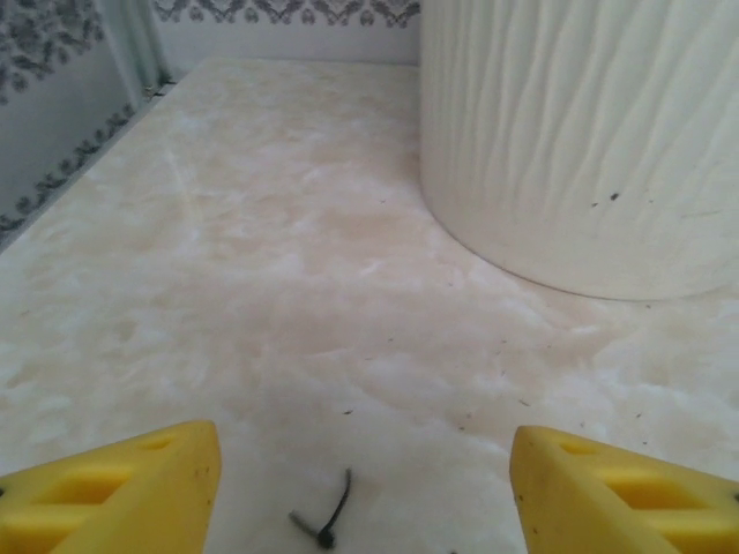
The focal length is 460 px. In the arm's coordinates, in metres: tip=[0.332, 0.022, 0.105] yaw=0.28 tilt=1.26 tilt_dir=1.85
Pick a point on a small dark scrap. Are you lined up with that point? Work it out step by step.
Small dark scrap: pixel (329, 522)
Spot straight below the gripper: below the picture
Offset right in the picture ≈ -0.010 m
Offset up in the picture ≈ 0.014 m
Picture right, in the arm's axes = (cos(yaw), sin(yaw)) = (cos(0.28), sin(0.28)) = (0.961, 0.276)
Picture up, in the arm's axes = (-sin(yaw), cos(yaw)) = (-0.276, 0.961)
Move = offset right × picture right + offset up × picture up = -0.010 × (0.961, 0.276) + 0.014 × (-0.276, 0.961) = (-0.013, 0.011) m
Goal = tip + move = (0.332, 0.022) + (-0.013, 0.011) = (0.319, 0.033) m
Length of the move = √((-0.013)² + 0.011²) = 0.017 m
Lined up (within 0.02 m)? 0.017 < 0.02, so yes
